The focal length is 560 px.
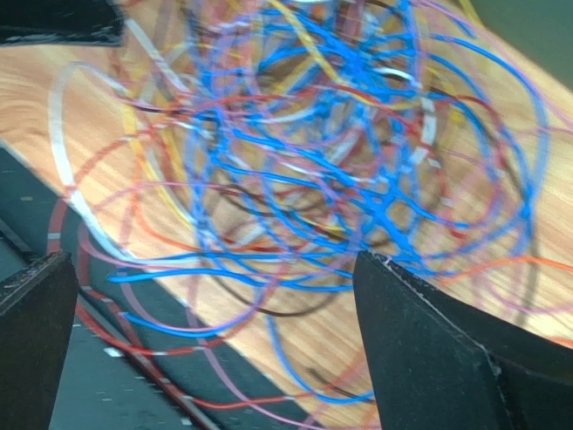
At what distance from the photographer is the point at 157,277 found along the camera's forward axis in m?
0.273

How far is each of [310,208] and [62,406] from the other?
15.5 cm

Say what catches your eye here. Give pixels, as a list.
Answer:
- cables [305, 115]

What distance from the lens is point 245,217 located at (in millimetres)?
271

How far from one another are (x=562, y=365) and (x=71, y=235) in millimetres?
260

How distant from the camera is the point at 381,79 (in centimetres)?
25.1

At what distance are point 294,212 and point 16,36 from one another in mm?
144

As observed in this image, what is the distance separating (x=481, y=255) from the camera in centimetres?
25.4

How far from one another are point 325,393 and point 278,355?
0.086 feet

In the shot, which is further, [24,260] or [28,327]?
[24,260]

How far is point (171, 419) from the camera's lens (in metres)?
0.260

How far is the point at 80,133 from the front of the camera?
29.3 cm

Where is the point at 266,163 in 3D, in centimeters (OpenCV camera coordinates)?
(-1.1, -2.5, 27.3)

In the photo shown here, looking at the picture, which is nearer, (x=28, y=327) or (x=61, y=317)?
(x=28, y=327)

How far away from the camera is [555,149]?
25.7 cm

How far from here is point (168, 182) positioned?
0.917 ft

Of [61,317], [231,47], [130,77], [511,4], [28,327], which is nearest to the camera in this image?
[28,327]

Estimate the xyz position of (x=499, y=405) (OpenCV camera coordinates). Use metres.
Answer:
(0.028, 0.025, 0.078)
